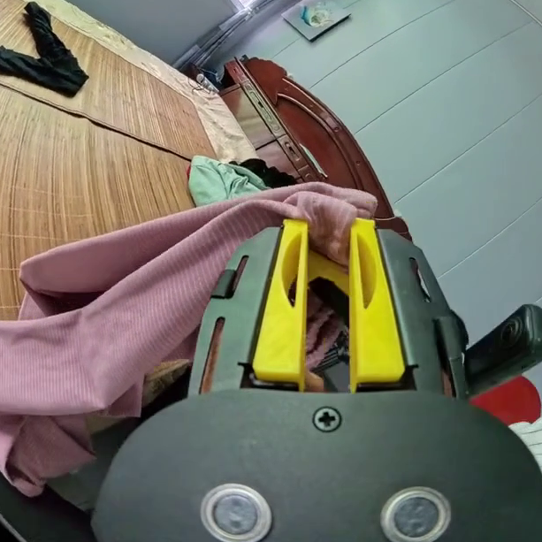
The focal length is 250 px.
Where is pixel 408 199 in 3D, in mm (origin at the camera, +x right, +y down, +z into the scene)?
(952, -485, 1505)

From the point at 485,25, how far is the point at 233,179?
2683 mm

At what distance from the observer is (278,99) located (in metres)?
1.777

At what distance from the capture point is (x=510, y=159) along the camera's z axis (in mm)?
1102

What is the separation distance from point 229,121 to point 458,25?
2.269 meters

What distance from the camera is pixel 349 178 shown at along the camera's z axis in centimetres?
157.0

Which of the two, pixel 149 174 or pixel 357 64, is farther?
pixel 357 64

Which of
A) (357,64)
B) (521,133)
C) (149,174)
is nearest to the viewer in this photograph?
(149,174)

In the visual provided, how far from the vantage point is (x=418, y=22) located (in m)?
1.186

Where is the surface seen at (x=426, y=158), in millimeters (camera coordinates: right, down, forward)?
(1088, -778, 1398)

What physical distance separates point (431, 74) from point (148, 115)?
6.633 feet

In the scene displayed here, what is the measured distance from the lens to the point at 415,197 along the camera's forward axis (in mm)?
1481

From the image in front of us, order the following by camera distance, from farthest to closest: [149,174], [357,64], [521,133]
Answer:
[357,64], [521,133], [149,174]

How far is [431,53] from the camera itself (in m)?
1.215

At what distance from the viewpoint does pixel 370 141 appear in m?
1.567

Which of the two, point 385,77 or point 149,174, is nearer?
point 149,174

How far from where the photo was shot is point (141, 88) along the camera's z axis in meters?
0.922

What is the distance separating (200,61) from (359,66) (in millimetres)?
1661

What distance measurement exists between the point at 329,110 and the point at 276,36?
1.257 meters

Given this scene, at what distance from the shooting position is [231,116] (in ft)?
5.620

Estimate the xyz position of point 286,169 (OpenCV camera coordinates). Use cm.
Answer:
(8.5, -67.4, 157.2)

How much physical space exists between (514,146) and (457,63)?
2.802 ft

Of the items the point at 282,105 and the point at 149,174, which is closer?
the point at 149,174
